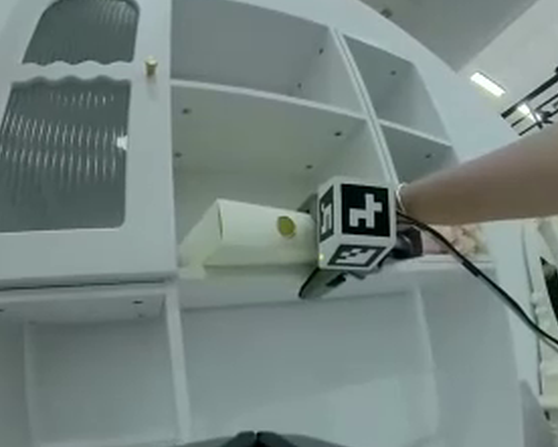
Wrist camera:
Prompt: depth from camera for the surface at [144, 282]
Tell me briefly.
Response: The surface at [144, 282] is at a depth of 328 mm.

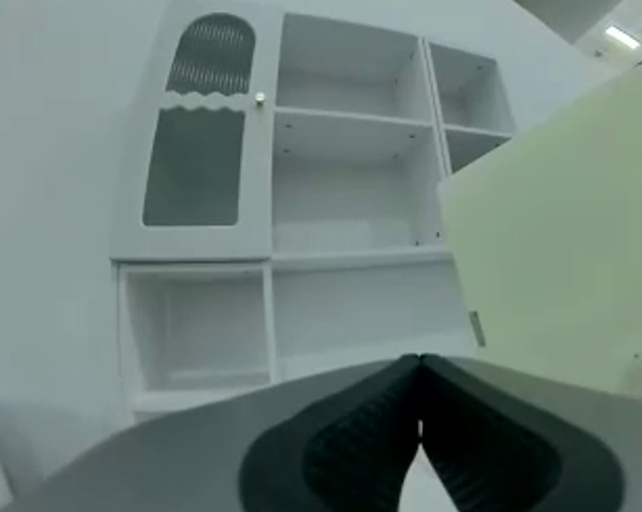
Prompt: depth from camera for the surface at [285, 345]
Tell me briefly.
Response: The surface at [285, 345] is at a depth of 829 mm.

